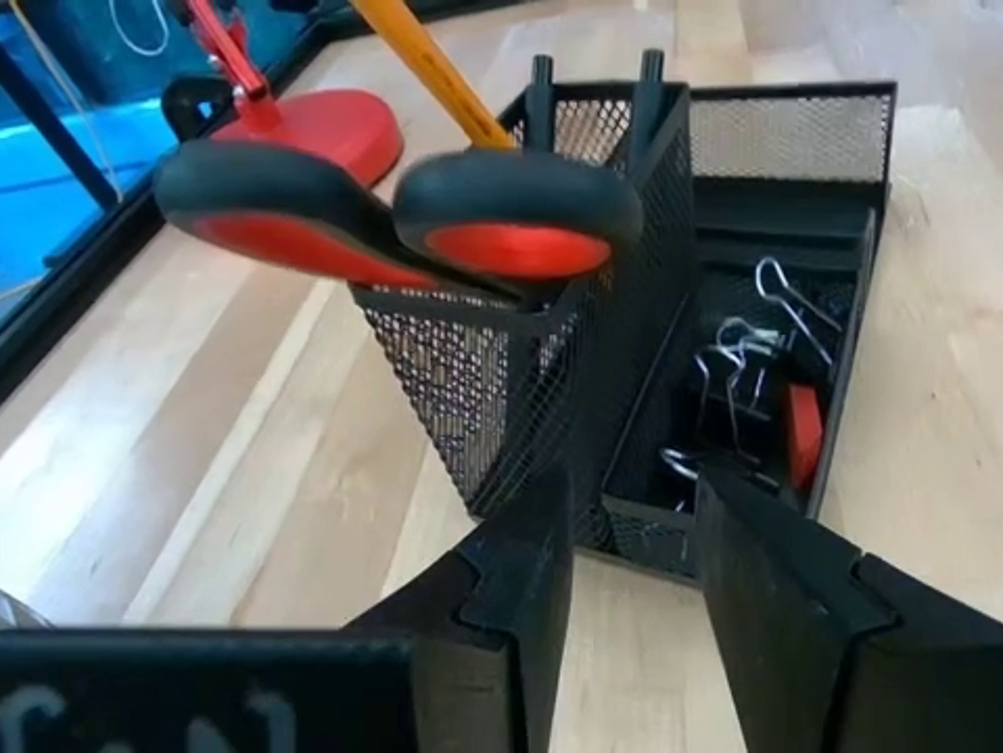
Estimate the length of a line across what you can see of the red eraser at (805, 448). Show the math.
Actual size ~ 3.2 cm
Opposite edges: (805, 385), (805, 488)
Size in pixels = 488 - 385 = 103 px
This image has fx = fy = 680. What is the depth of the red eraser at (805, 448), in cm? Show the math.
Distance = focal length * actual size / size in pixels = 680 * 3.2 / 103 = 21.1 cm
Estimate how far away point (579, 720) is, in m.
0.17
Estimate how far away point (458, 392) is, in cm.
16.5
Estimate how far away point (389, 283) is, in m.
0.13
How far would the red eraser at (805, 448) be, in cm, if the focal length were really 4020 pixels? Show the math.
Distance = focal length * actual size / size in pixels = 4020 * 3.2 / 103 = 124.9 cm
